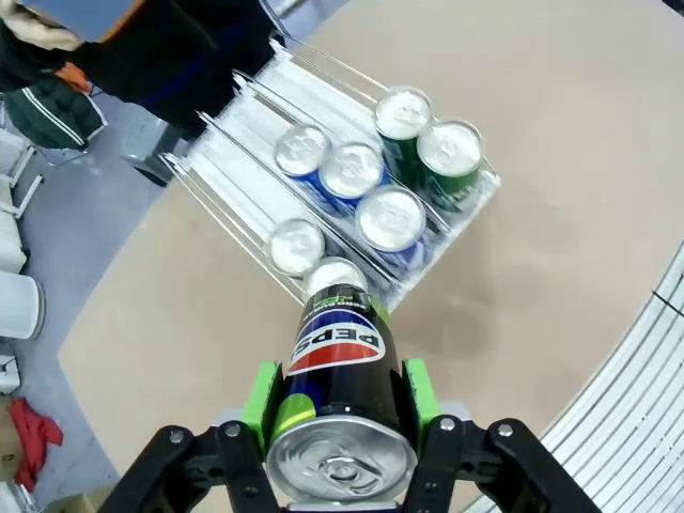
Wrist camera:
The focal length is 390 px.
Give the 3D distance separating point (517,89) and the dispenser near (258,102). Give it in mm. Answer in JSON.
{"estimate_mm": 360}
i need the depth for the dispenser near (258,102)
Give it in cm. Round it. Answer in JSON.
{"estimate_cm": 52}
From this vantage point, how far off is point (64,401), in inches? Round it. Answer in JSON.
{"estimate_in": 64}
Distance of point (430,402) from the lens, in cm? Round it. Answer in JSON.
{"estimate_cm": 12}
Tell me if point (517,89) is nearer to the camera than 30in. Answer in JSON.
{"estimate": true}
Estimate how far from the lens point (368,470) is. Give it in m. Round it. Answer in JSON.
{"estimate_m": 0.10}
